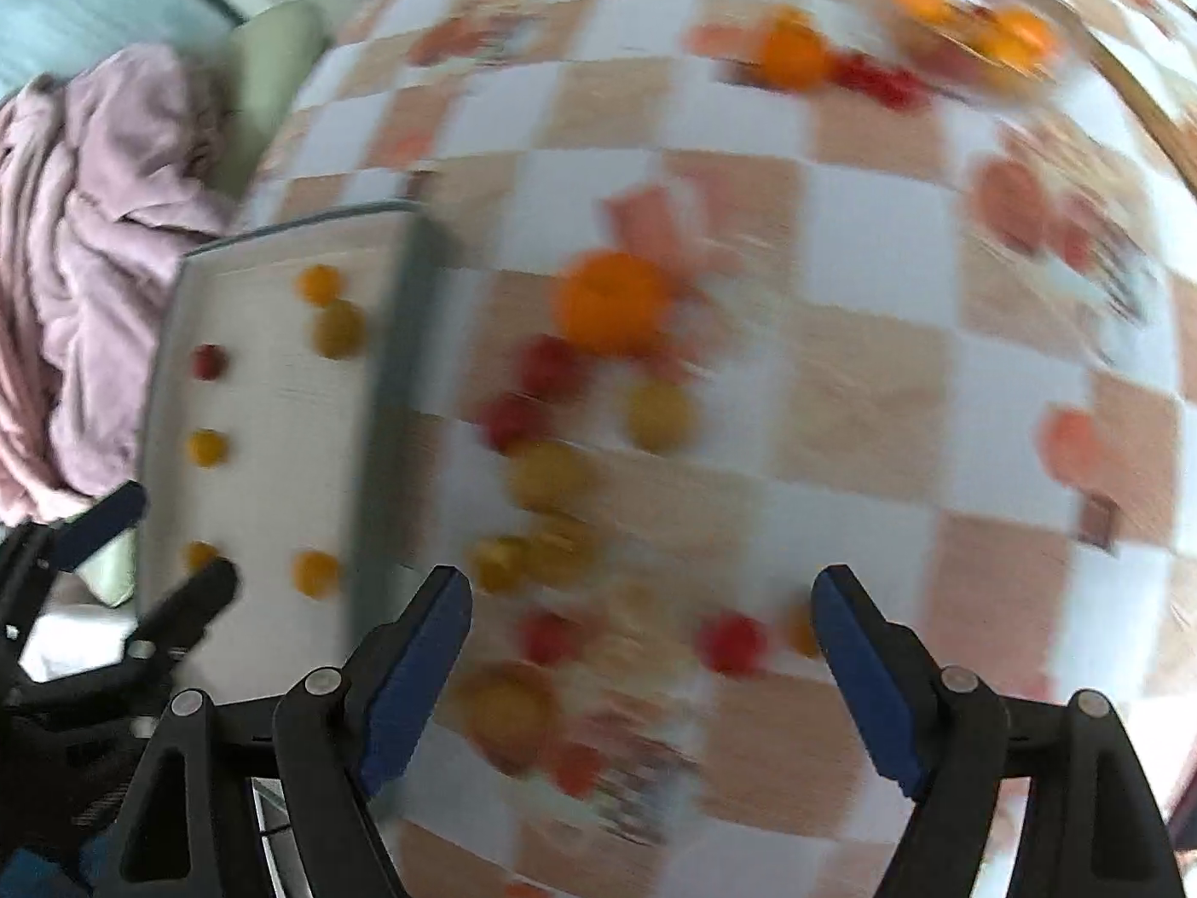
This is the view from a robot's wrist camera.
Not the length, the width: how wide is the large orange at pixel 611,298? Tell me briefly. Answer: My estimate is 3.9 cm.
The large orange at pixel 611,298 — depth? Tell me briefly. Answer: The camera is 16.8 cm from the large orange at pixel 611,298.
